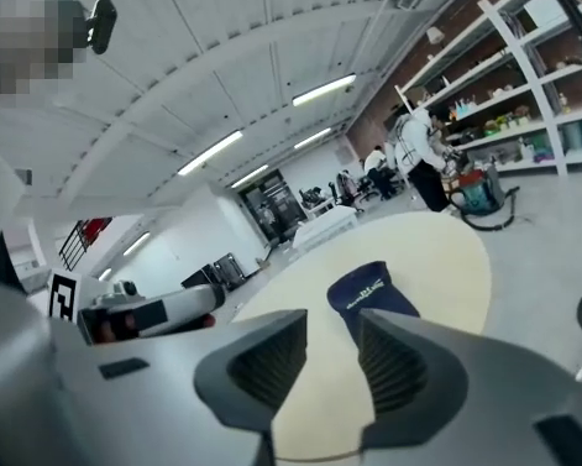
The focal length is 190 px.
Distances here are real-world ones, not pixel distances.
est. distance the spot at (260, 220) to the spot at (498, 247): 5.6 m
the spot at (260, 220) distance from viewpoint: 5.8 m
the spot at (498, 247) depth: 0.9 m
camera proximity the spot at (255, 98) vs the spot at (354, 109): The spot at (255, 98)
